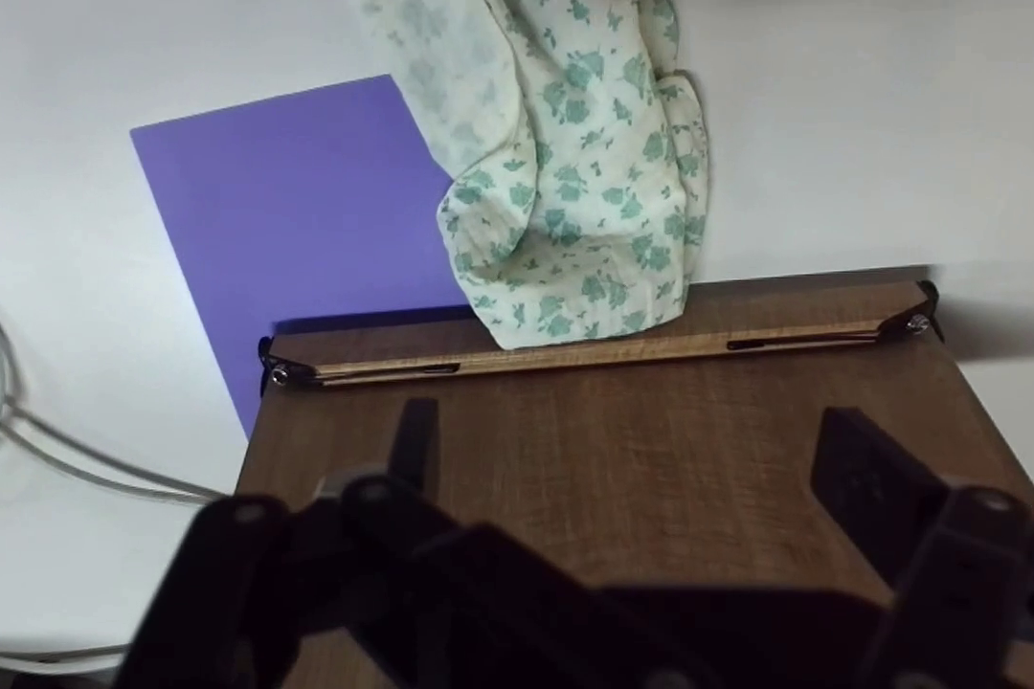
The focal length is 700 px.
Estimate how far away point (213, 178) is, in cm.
41.7
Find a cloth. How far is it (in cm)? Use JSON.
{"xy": [553, 103], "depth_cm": 36.3}
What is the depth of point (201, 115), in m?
0.403
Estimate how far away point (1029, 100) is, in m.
0.385
